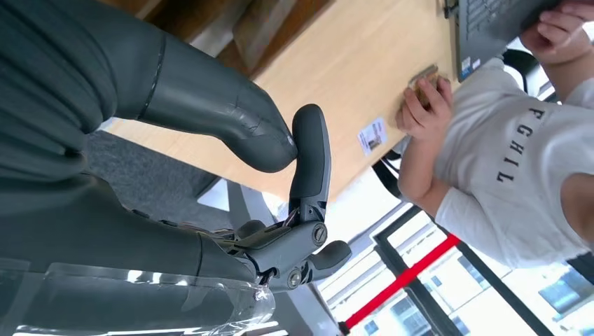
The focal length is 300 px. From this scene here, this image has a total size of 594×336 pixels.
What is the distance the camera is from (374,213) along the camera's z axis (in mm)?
3206

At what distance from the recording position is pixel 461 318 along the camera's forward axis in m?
3.295

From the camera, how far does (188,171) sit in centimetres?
142.2

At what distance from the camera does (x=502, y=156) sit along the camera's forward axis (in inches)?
28.21

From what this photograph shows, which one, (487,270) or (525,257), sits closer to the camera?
(525,257)

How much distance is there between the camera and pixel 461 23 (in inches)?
17.44

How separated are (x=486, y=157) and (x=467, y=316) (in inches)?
130.59

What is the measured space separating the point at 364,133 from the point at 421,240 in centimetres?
409.4

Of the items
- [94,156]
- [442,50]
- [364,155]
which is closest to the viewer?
[442,50]

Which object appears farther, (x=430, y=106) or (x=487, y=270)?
(x=487, y=270)

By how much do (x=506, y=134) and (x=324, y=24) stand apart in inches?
24.37

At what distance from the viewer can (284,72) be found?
1.194 ft

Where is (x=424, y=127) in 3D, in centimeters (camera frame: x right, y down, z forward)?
(22.6, -8.0, 53.3)

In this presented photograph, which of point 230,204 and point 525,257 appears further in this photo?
point 230,204

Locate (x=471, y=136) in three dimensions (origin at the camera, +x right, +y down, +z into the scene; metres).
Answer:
(0.452, -0.091, 0.776)

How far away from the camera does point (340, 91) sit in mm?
436

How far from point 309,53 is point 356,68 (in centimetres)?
9.0

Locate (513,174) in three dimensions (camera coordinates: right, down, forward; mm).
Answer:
(503, 6, 694)

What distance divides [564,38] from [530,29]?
55 millimetres

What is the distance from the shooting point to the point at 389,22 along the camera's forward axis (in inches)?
15.40

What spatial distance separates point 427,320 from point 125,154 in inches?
127.70

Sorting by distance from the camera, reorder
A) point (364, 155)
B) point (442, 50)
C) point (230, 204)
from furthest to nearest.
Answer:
point (230, 204) > point (364, 155) > point (442, 50)

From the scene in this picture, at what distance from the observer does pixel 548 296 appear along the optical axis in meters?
2.968
